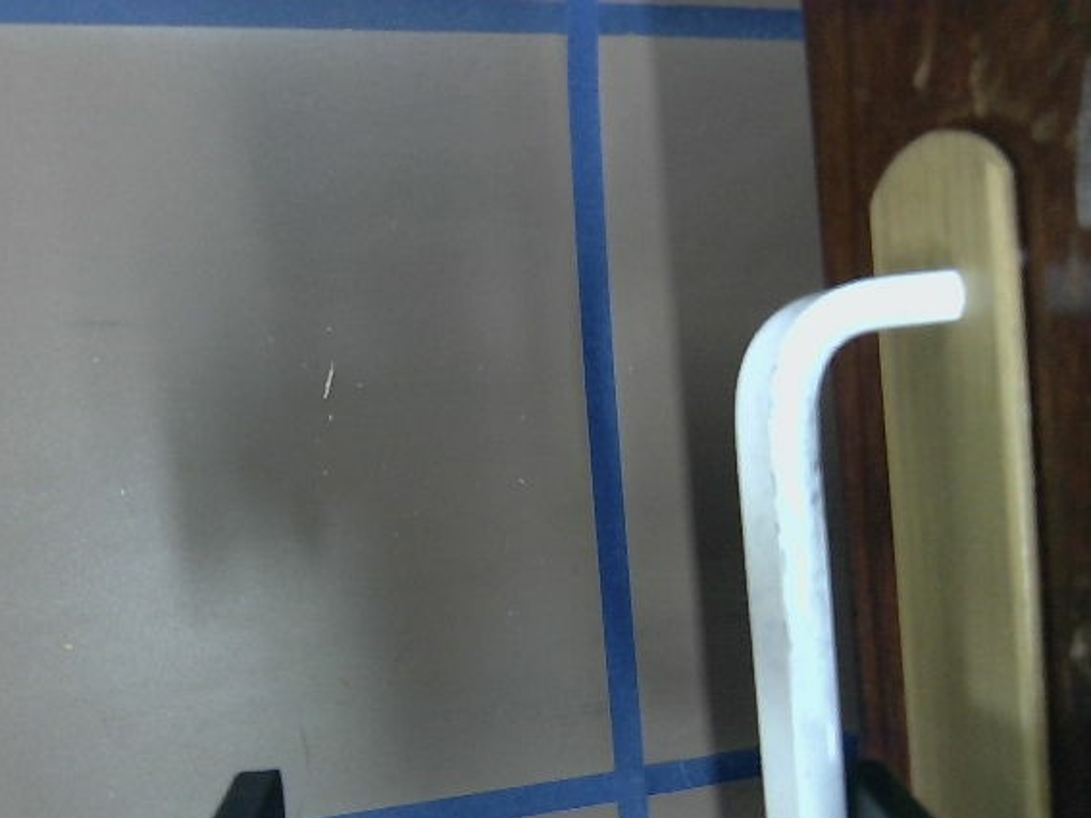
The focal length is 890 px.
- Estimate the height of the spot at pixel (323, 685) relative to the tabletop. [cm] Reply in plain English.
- It's 0.0 cm up.
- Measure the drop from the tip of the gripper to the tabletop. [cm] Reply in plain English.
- I'd estimate 11.5 cm.
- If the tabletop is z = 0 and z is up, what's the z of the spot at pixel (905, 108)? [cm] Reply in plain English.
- It's 12.9 cm up.
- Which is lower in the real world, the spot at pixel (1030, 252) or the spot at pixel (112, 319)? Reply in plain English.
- The spot at pixel (112, 319) is lower.
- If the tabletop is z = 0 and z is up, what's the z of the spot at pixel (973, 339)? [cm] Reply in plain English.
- Its height is 14.3 cm.
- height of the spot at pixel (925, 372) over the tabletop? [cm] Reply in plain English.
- Its height is 13.3 cm.
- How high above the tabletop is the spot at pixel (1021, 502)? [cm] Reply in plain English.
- Its height is 15.0 cm.
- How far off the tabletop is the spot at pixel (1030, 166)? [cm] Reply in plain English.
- Its height is 15.1 cm.
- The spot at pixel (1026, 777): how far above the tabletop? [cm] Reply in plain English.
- It's 15.0 cm up.
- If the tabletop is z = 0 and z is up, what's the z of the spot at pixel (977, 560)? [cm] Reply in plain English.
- Its height is 14.2 cm.
